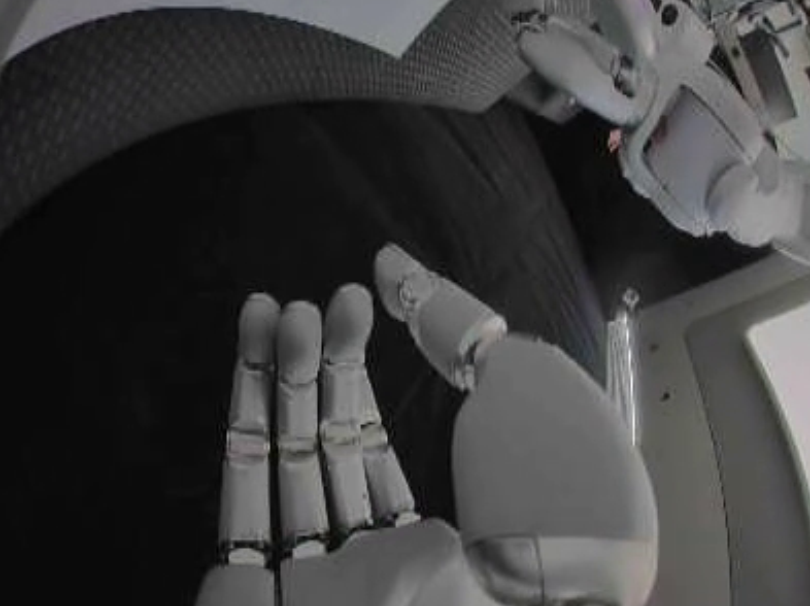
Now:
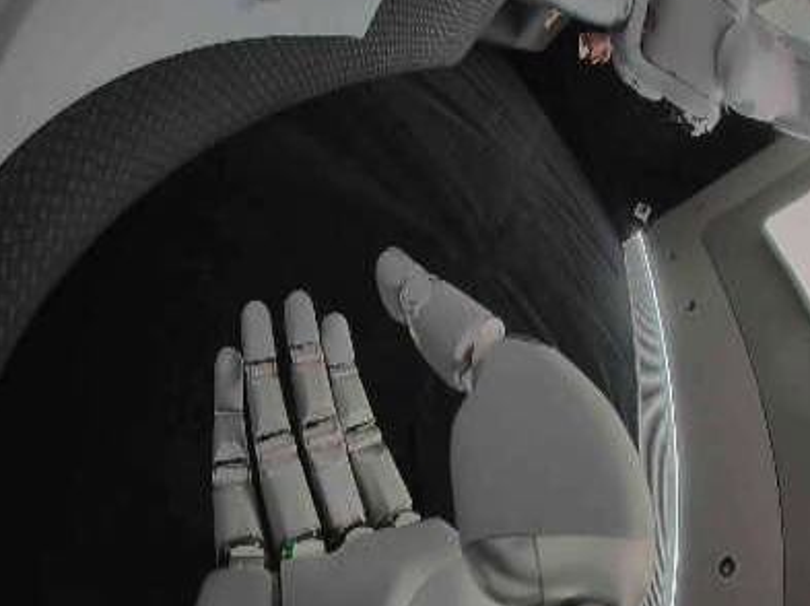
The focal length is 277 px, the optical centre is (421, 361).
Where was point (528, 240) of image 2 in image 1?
[517, 298]
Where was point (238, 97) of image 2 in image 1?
[271, 73]
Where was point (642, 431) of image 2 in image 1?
hidden
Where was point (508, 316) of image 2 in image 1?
hidden
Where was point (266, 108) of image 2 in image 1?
[295, 93]
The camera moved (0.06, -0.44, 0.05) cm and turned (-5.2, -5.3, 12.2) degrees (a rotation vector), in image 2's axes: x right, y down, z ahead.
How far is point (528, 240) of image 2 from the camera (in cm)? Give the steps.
Match in image 1: (517, 298)
Lens distortion: too large to triangulate
Depth ≈ 107.0 cm
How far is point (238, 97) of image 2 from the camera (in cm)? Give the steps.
Match in image 1: (271, 73)
Lens distortion: too large to triangulate
Depth ≈ 15.7 cm
